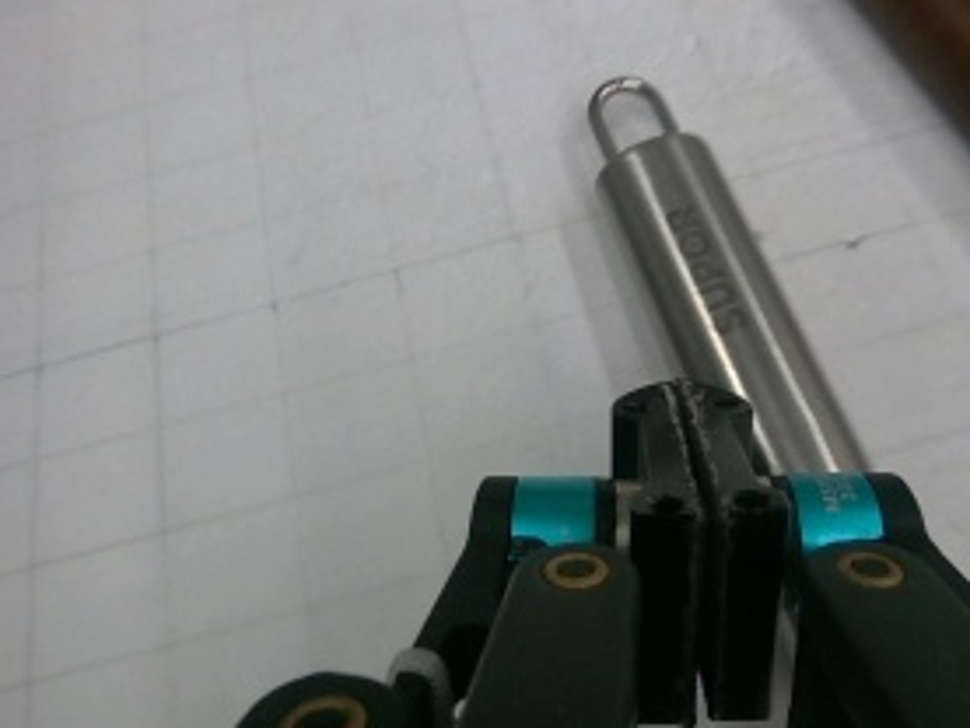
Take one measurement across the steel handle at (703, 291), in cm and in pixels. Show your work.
Physical size ≈ 2.1 cm
Endpoints: (659, 314), (765, 261)
Size in pixels = sqrt((765 - 659)^2 + (314 - 261)^2) = 119 px
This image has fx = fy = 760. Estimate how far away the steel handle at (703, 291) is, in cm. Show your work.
Depth = focal length * physical size / size in pixels = 760 * 2.1 / 119 = 13.4 cm
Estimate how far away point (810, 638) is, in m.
0.07
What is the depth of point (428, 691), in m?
0.07
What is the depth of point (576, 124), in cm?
15.3
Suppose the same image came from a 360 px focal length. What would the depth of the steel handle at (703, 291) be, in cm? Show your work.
Depth = focal length * physical size / size in pixels = 360 * 2.1 / 119 = 6.4 cm
